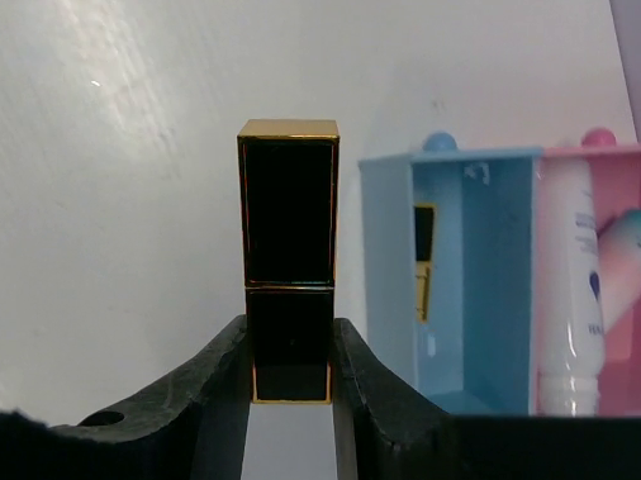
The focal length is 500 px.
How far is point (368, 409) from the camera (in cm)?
7.9
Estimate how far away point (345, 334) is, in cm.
12.6
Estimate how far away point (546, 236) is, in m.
0.291
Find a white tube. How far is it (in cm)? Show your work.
Position in the image: (569, 312)
Opposite edges: (537, 288), (598, 286)
Apparent size = sqrt((598 - 537)**2 + (288 - 286)**2) = 61 px
Actual size ~ 3.3 cm
Distance = focal length * actual size / apparent size = 500 * 3.3 / 61 = 27.0 cm
